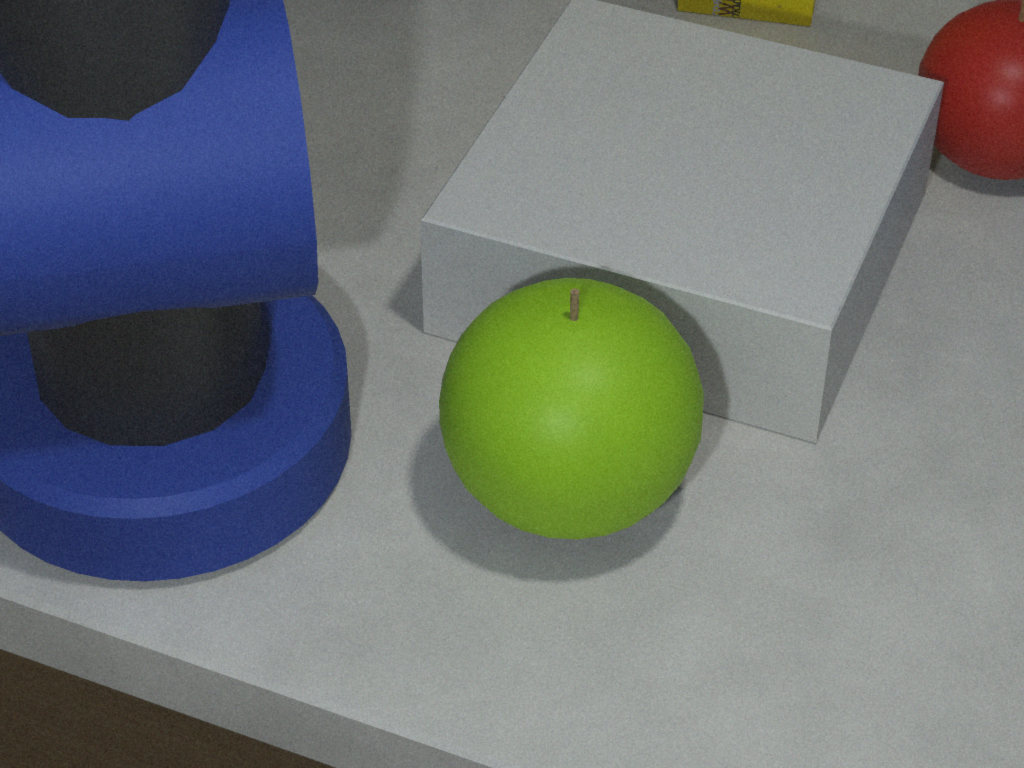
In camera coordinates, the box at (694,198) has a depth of 28 inches.
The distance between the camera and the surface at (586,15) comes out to 31 inches.
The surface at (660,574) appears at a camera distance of 26 inches.
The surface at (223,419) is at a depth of 26 inches.
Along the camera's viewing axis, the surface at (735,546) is 27 inches out.
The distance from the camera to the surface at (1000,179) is 31 inches.
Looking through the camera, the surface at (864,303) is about 28 inches away.
